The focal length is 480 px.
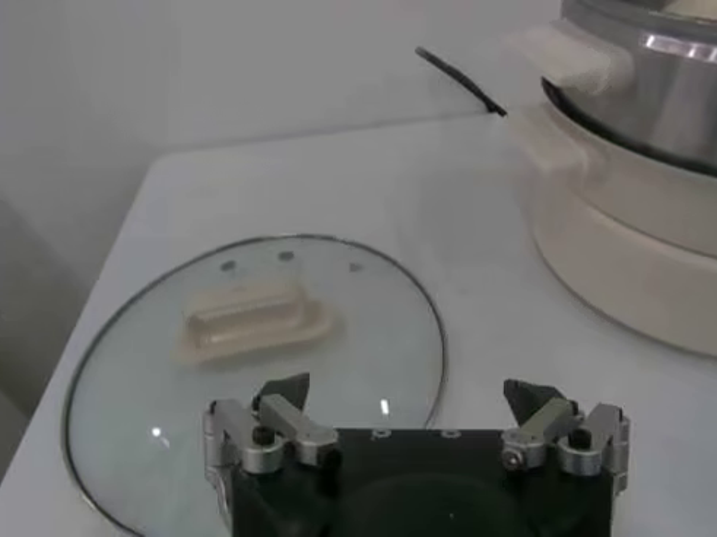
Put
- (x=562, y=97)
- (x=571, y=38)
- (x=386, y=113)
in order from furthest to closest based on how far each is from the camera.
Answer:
(x=386, y=113) > (x=562, y=97) > (x=571, y=38)

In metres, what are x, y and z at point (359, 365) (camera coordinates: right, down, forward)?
(0.001, 0.070, 0.348)

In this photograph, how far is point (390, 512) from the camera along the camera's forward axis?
0.12m

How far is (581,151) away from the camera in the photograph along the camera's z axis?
0.31 m

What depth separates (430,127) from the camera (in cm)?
64.1

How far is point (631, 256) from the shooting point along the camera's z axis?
323 millimetres

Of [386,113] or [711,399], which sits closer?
[711,399]

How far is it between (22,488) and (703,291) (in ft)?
1.48

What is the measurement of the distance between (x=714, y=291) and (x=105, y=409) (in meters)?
0.41

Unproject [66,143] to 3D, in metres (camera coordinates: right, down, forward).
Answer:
(-0.358, -0.153, 0.606)

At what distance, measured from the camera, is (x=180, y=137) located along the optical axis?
0.62 metres

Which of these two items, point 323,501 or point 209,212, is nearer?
point 323,501

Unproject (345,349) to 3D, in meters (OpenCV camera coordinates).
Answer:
(-0.009, 0.060, 0.359)

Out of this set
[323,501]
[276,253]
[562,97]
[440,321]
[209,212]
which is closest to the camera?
[323,501]

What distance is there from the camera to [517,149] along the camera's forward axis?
1.915 feet

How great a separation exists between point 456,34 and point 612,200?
0.36m

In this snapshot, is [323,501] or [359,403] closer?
[323,501]

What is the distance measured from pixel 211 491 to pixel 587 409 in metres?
0.25

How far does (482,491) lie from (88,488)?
269mm

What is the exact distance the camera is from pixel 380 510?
12.0 cm

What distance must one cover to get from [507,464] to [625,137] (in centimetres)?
23.4

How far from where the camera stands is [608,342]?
13.96 inches

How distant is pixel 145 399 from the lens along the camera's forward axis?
341mm
